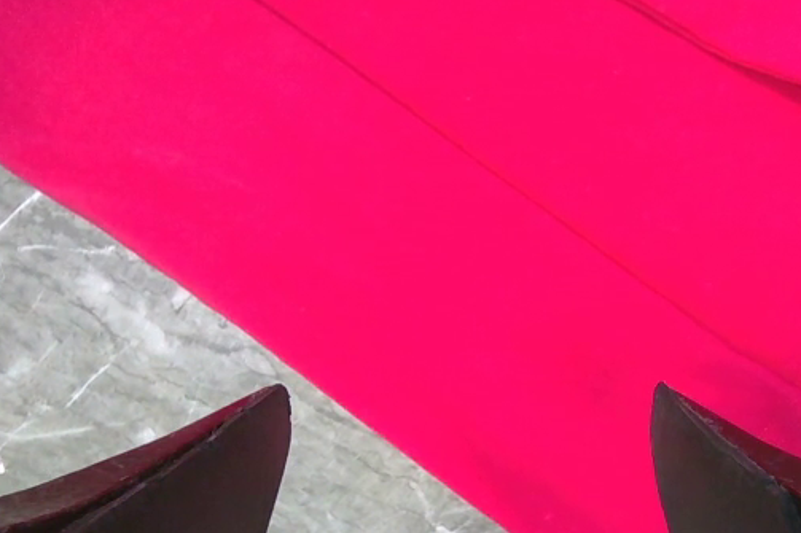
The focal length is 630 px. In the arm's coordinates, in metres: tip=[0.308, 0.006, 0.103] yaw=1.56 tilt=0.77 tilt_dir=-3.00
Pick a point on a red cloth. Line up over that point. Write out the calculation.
Red cloth: pixel (484, 198)
Spot straight below the gripper: (510, 348)
Gap right in the picture ≈ -0.011 m
Gap up in the picture ≈ 0.057 m
Picture right, in the arm's axes = (cos(yaw), sin(yaw)) = (cos(1.56), sin(1.56)) = (0.011, 1.000)
Picture up, in the arm's axes = (-sin(yaw), cos(yaw)) = (-1.000, 0.011)
Move = gap right * picture right + gap up * picture up = -0.011 * (0.011, 1.000) + 0.057 * (-1.000, 0.011) = (-0.057, -0.010) m
Goal = tip + move = (0.308, 0.006) + (-0.057, -0.010) = (0.251, -0.004) m
Distance to move = sqrt((-0.057)^2 + (-0.010)^2) = 0.058 m
Lined up to begin with (within 0.02 m)? 0.058 >= 0.02, so no
